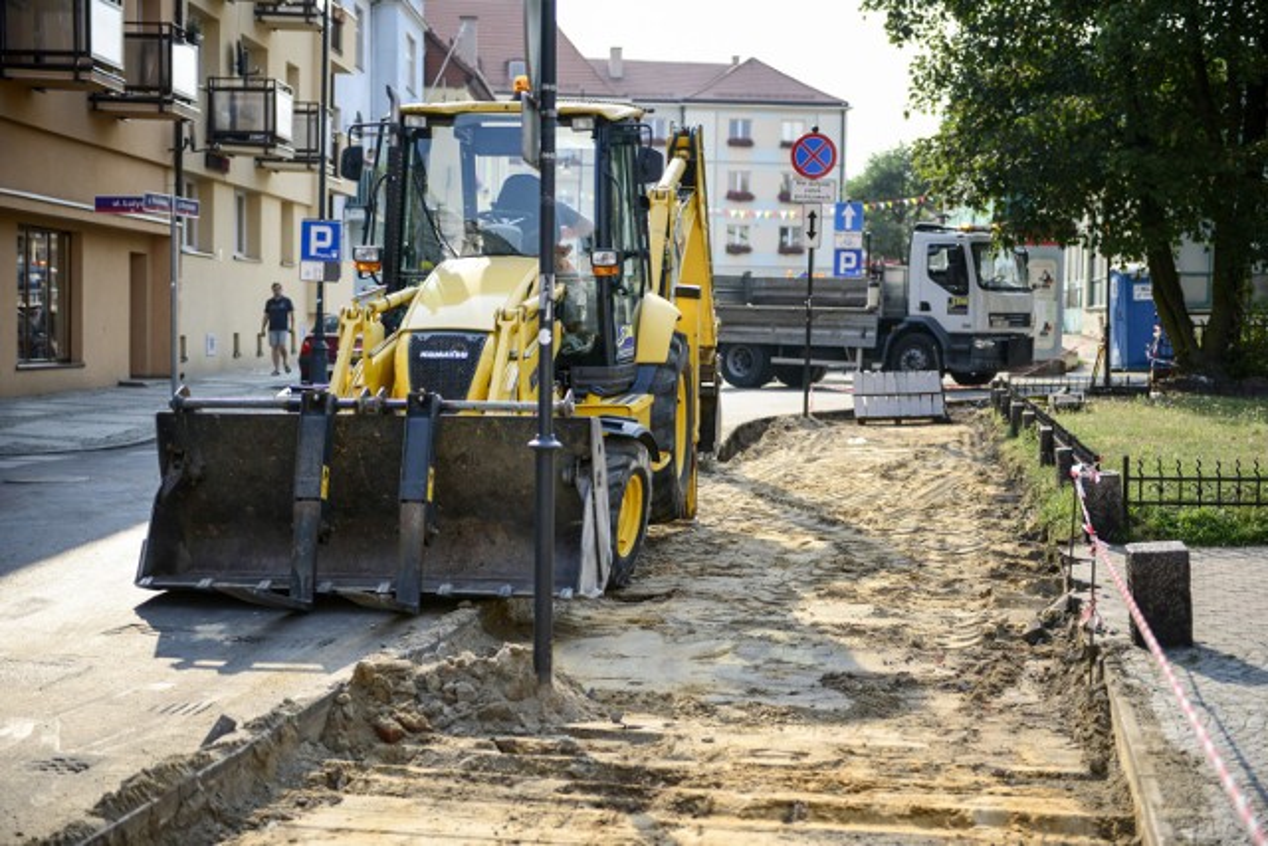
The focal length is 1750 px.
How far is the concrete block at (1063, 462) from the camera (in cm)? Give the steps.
Edge pixels: (1062, 443), (1062, 486)
Real span ≈ 33.5 cm
Span in the image = 486 − 443 = 43 px
Depth = focal length × real span / span in the image = 1750 × 33.5 / 43 = 1363.4 cm
